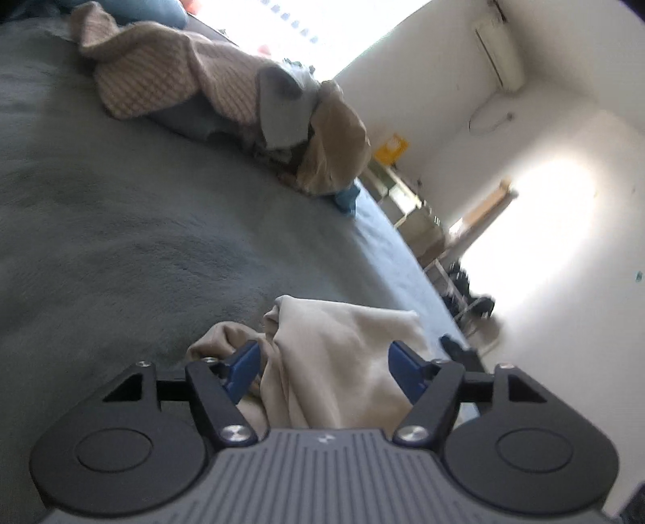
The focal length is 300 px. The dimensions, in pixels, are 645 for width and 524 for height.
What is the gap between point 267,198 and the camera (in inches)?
17.74

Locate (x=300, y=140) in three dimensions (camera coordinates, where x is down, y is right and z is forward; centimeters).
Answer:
(-24.8, -4.6, 52.1)

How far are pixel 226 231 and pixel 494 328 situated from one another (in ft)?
6.300

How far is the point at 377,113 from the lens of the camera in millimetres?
2188

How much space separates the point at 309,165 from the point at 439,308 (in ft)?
1.967

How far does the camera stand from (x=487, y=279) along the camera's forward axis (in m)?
1.875

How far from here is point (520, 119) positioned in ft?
6.587

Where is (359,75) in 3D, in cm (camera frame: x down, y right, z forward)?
(-151.9, 26.7, 193.3)

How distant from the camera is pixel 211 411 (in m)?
0.068

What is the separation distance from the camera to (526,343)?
5.004 ft

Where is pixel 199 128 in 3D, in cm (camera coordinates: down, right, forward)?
(-21.4, -18.8, 37.9)

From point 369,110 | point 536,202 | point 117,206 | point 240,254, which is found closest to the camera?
point 117,206

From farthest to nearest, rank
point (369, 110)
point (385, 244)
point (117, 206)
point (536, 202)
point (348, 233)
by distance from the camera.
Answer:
point (369, 110), point (536, 202), point (385, 244), point (348, 233), point (117, 206)

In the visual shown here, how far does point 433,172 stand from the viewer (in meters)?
2.507

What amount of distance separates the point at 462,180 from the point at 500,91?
1.202 meters

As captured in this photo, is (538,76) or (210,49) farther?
(538,76)

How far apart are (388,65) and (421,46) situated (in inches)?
13.84

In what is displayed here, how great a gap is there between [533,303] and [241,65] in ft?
6.476

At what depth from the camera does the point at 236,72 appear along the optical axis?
0.375m

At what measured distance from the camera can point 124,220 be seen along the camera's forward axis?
198mm

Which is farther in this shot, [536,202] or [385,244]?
[536,202]

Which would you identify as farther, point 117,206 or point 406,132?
point 406,132

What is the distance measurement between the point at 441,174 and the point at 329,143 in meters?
2.229
